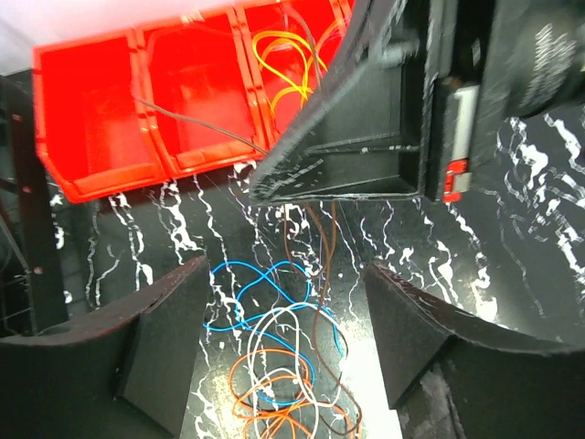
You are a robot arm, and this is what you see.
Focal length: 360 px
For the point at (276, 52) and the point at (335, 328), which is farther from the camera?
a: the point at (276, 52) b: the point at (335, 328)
a
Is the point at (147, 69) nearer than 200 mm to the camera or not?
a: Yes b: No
b
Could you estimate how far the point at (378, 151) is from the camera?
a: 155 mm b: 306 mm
a
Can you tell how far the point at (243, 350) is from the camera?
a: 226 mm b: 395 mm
b
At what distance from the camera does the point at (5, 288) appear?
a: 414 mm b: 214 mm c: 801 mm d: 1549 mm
a
